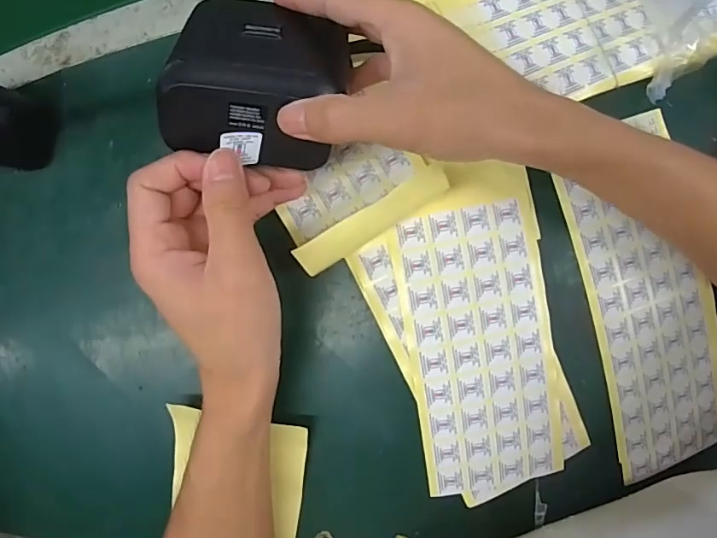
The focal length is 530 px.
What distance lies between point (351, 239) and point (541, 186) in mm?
133

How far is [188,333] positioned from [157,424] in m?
0.16

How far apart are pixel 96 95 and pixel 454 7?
0.880 feet

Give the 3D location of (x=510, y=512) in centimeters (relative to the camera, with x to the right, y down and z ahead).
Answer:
(11.0, 16.9, 33.0)

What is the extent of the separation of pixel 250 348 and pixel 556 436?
0.713 feet

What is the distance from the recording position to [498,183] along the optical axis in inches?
12.86

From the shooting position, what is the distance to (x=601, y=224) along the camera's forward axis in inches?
12.59

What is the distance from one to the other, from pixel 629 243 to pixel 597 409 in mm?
113

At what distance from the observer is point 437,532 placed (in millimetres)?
335

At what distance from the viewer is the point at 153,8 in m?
0.34

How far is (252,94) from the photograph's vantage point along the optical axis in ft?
0.71

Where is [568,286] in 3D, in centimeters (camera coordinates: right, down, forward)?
(13.7, 1.1, 32.4)

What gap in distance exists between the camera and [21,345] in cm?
35.2

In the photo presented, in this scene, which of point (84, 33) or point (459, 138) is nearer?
point (459, 138)

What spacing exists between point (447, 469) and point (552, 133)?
0.23m

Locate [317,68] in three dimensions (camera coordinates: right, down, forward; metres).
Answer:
(-0.018, -0.092, 0.230)

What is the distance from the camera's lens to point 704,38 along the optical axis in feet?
0.94

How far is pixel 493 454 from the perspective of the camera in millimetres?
327

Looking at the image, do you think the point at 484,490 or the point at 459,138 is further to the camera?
the point at 484,490

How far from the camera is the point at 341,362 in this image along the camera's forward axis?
34.2 cm
